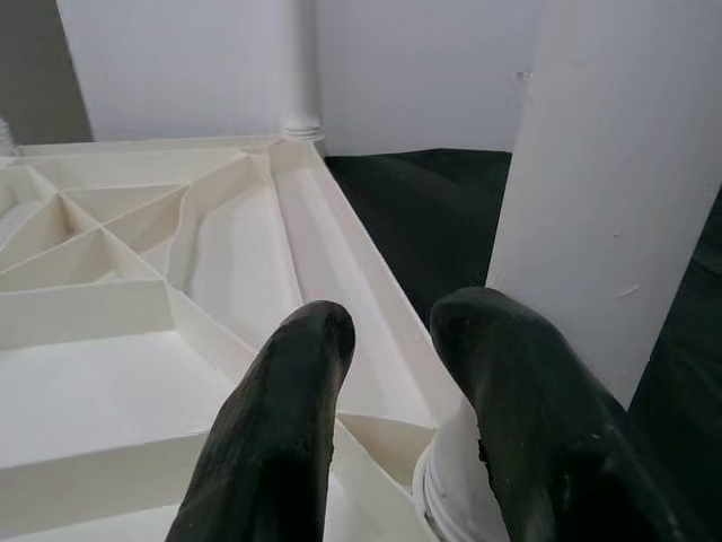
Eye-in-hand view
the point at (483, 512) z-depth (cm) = 9.1
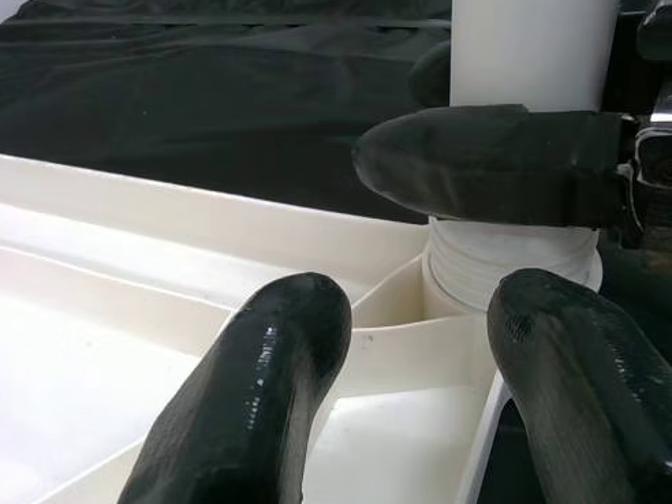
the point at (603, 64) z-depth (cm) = 12.8
